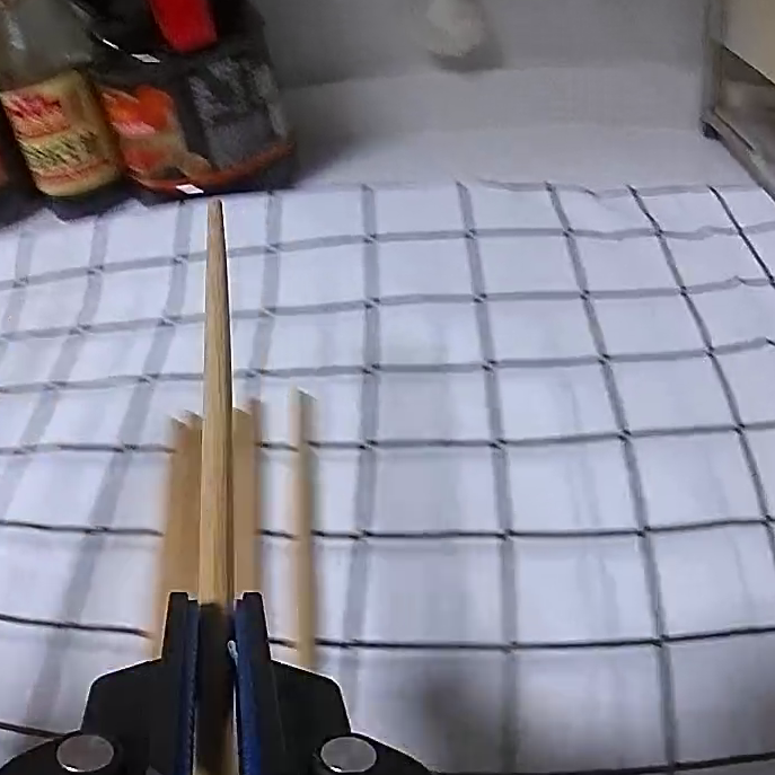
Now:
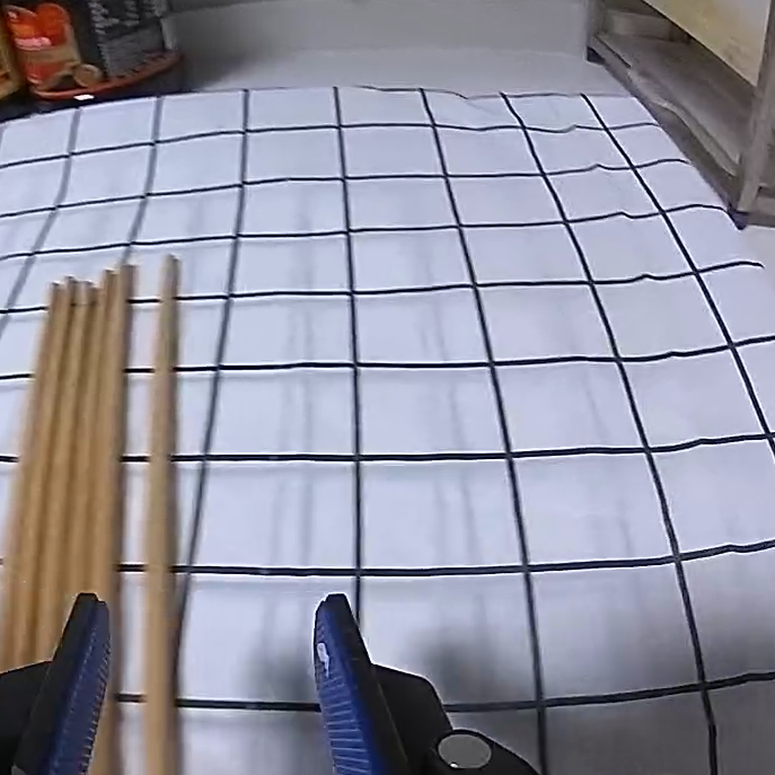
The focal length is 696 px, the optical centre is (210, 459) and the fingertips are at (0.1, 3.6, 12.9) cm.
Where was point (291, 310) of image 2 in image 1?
[434, 465]
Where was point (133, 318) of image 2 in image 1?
[264, 469]
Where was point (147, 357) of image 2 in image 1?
[282, 523]
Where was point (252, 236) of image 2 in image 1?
[385, 368]
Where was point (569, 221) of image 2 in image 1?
[713, 350]
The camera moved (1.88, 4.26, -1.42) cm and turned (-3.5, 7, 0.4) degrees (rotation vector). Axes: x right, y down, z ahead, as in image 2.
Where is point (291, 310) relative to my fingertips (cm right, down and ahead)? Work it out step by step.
Same point in image 1: (434, 465)
Lens distortion: small
With the camera's turn undone = (434, 465) rotated by (3.5, -7, -0.4) degrees = (343, 422)
Shift in y = 422 − 310 = 112 px
Pixels from centre = 422 − 459 = -37 px
Depth = (focal length × move down − pixels from centre × move ahead) ÷ shift = (696 × 4.26 − (-37) × (-1.42)) ÷ 112 = (2964.96 − 52.54) ÷ 112 = 2912.42 ÷ 112 = 26.0 cm
Right of the camera ≈ 3.1 cm
Down from the camera ≈ -5.7 cm
From the fingertips = (right, down, depth) − fingertips = (3.1, -5.7, 26.0) − (0.1, 3.6, 12.9) = (3.0, -9.3, 13.1) cm
Between the fingers? no
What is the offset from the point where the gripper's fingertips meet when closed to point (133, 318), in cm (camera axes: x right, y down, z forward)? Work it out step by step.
Same point in image 1: (264, 469)
Lens distortion: small
With the camera's turn undone = (264, 469) rotated by (3.5, -7, -0.4) degrees = (179, 426)
Shift in y = 426 − 318 = 108 px
Pixels from centre = 426 − 459 = -33 px
Depth = (focal length × move down − pixels from centre × move ahead) ÷ shift = (696 × 4.26 − (-33) × (-1.42)) ÷ 108 = (2964.96 − 46.86) ÷ 108 = 2918.1 ÷ 108 = 27.0 cm
Right of the camera = (x − centre x) × depth ÷ focal length = (133 − 210) × 27.0 ÷ 696 = -3.0 cm
Down from the camera = (y − centre y) × depth ÷ focal length = (318 − 459) × 27.0 ÷ 696 = -5.5 cm
From the fingertips = (right, down, depth) − fingertips = (-3.0, -5.5, 27.0) − (0.1, 3.6, 12.9) = (-3.1, -9.1, 14.1) cm
Between the fingers? no
